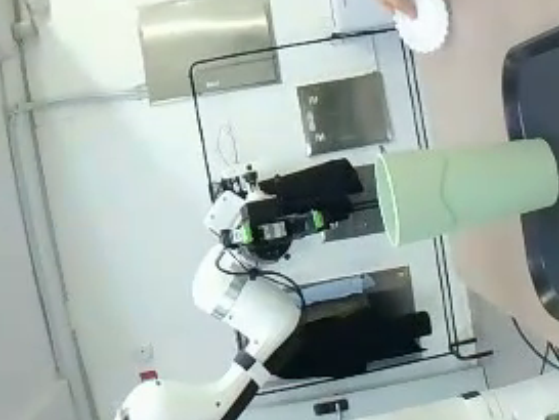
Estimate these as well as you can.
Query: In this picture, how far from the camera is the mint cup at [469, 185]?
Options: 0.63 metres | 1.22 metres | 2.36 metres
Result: 0.63 metres
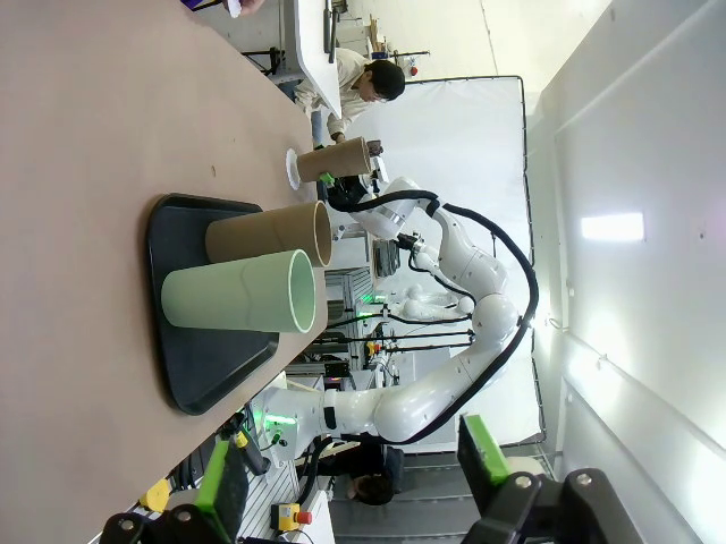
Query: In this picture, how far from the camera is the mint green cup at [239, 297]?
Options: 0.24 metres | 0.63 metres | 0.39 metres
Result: 0.39 metres
